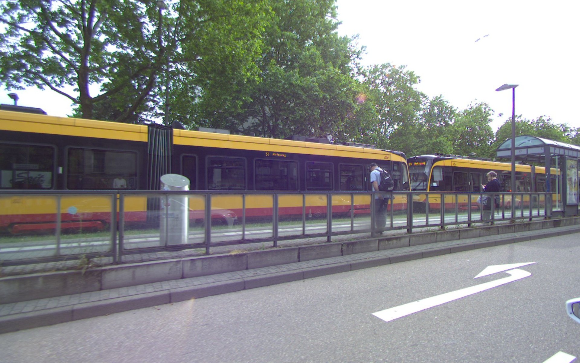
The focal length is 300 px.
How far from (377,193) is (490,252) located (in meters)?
2.72

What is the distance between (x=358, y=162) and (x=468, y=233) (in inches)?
261

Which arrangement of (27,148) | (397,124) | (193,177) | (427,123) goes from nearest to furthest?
1. (27,148)
2. (193,177)
3. (427,123)
4. (397,124)

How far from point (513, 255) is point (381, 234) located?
2.76m

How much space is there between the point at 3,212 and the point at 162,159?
4.07 metres

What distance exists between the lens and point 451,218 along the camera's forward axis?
8.02 m

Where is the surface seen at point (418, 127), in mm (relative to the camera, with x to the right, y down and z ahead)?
(21855, -9286, 51312)

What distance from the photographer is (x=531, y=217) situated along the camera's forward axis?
400 inches

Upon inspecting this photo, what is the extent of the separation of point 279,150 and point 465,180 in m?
13.3

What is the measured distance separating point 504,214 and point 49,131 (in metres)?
13.7

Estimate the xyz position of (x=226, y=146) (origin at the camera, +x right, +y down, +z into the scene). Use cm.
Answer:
(-240, -129, 1080)

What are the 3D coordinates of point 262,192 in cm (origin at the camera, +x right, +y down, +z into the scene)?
(-115, 34, 1143)

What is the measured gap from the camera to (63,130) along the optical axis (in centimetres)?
834

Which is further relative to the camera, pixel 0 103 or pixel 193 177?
pixel 193 177

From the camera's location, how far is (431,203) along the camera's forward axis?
17.3 metres

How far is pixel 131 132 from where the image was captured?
9.20 m

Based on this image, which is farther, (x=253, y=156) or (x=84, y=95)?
(x=84, y=95)

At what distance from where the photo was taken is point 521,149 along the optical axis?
1199 centimetres

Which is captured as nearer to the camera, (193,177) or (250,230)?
(250,230)

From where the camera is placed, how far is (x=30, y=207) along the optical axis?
798cm

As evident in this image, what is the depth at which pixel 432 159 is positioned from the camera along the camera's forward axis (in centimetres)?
1728

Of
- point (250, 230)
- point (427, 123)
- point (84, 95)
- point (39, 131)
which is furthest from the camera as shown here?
point (427, 123)

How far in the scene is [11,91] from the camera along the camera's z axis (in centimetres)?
1134
